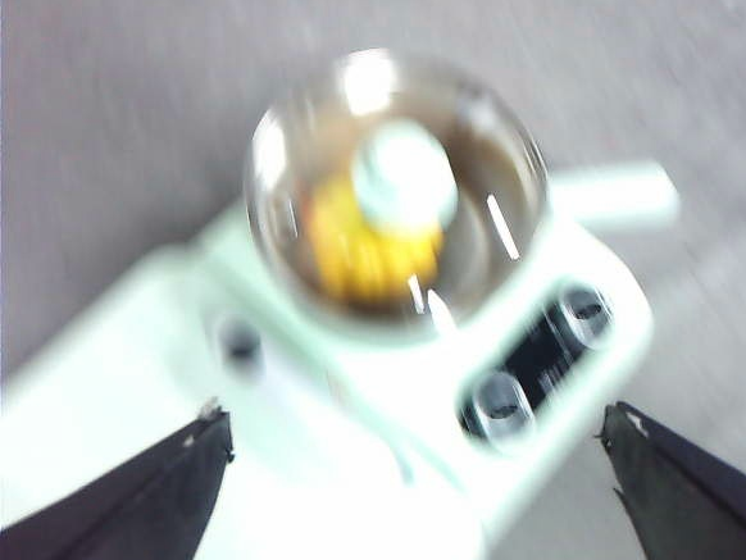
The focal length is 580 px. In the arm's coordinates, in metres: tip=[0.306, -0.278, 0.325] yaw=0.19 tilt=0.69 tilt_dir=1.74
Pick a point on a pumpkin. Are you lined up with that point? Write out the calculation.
Pumpkin: at (364, 251)
Spot straight below the gripper: (416, 462)
Gap right in the picture: about -0.027 m
Gap up in the picture: about 0.103 m
Picture right, in the arm's axes = (cos(yaw), sin(yaw)) = (cos(0.19), sin(0.19)) = (0.982, 0.189)
Picture up, in the arm's axes = (-sin(yaw), cos(yaw)) = (-0.189, 0.982)
Move = gap right * picture right + gap up * picture up = -0.027 * (0.982, 0.189) + 0.103 * (-0.189, 0.982) = (-0.046, 0.096) m
New position = tip + move = (0.306, -0.278) + (-0.046, 0.096) = (0.260, -0.182) m
Length of the move = sqrt((-0.046)^2 + 0.096^2) = 0.106 m
Lined up (within 0.02 m)? 0.106 >= 0.02, so no
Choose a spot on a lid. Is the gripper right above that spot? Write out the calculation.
Lid: at (397, 182)
Spot straight below the gripper: (416, 462)
Gap right in the picture: about -0.009 m
Gap up in the picture: about 0.118 m
Picture right, in the arm's axes = (cos(yaw), sin(yaw)) = (cos(0.19), sin(0.19)) = (0.982, 0.189)
Picture up, in the arm's axes = (-sin(yaw), cos(yaw)) = (-0.189, 0.982)
Move = gap right * picture right + gap up * picture up = -0.009 * (0.982, 0.189) + 0.118 * (-0.189, 0.982) = (-0.031, 0.114) m
New position = tip + move = (0.306, -0.278) + (-0.031, 0.114) = (0.275, -0.164) m
Length of the move = sqrt((-0.031)^2 + 0.114^2) = 0.118 m
Lined up (within 0.02 m)? 0.118 >= 0.02, so no
